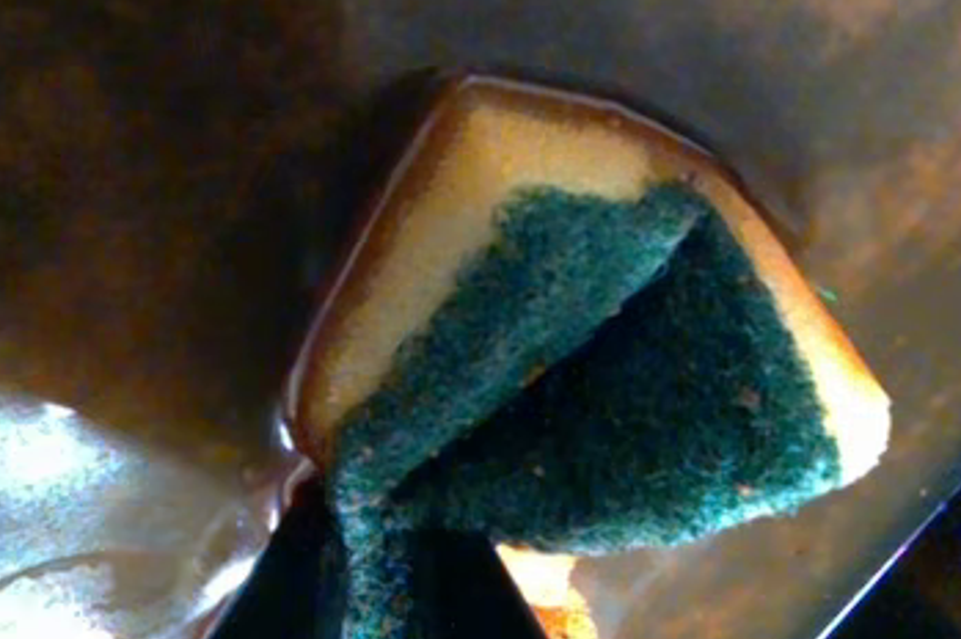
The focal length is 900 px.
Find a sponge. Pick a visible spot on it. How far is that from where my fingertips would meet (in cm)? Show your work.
Where the fingertips would meet: at (367, 528), depth ≈ 9.5 cm
Sponge: at (585, 389), depth ≈ 9.0 cm
Ahead = object depth − fingertip depth = 9.0 − 9.5 = -0.5 cm
Right of the fingertips ≈ 2.2 cm
Down from the fingertips ≈ -1.6 cm
Distance = √(ahead² + right² + down²) = √((-0.5)² + 2.2² + (-1.6)²) = 2.8 cm
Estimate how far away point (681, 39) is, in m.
0.085
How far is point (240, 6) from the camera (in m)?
0.070
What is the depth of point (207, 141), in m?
0.076
